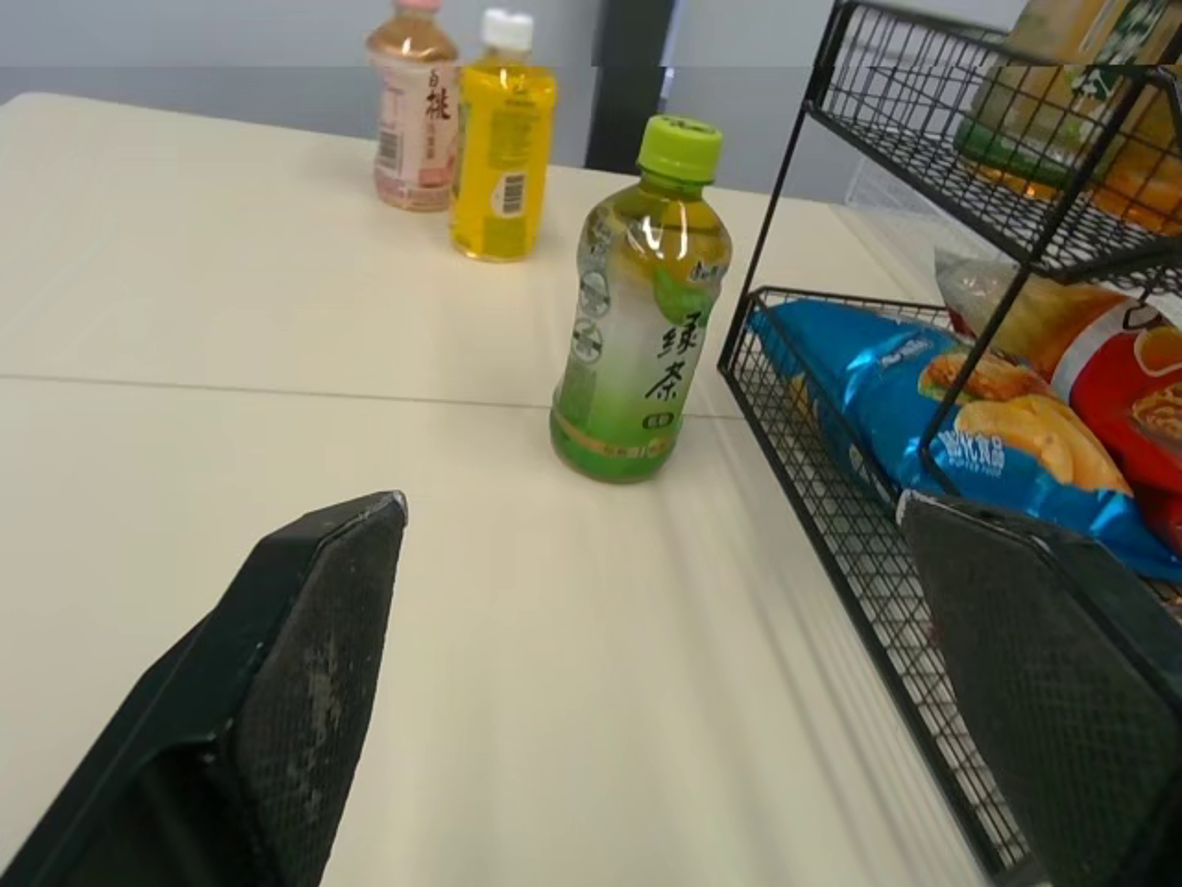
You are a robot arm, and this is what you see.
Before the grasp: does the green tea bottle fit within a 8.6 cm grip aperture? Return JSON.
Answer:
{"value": true}
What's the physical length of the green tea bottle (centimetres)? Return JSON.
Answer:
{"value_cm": 15.3}
